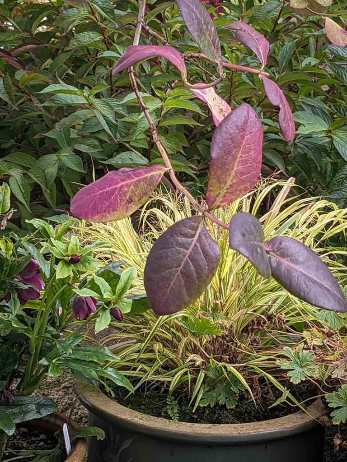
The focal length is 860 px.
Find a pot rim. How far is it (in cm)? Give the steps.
Location: (197, 429)
Edge pixels: (82, 404), (317, 426)
Span in the image = sqrt((317 - 82)^2 + (426 - 404)^2) = 236 px
Actual span: about 39.4 cm
Distance from the camera = focal length * actual span / span in the image = 860 * 39.4 / 236 = 143.6 cm
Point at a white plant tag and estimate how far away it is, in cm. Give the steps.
Location: (66, 439)
Edge pixels: (64, 423), (68, 455)
Span in the image = sqrt((68 - 64)^2 + (455 - 423)^2) = 32 px
Actual span: about 5.1 cm
Distance from the camera = focal length * actual span / span in the image = 860 * 5.1 / 32 = 137.1 cm
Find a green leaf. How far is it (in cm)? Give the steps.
Location: (30, 408)
Edge pixels: (6, 411), (55, 404)
Span in the image = sqrt((55 - 6)^2 + (411 - 404)^2) = 49 px
Actual span: about 7.9 cm
Distance from the camera = focal length * actual span / span in the image = 860 * 7.9 / 49 = 138.7 cm
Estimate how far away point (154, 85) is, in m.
1.994
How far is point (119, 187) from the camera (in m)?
0.986
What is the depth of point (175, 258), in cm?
96.1
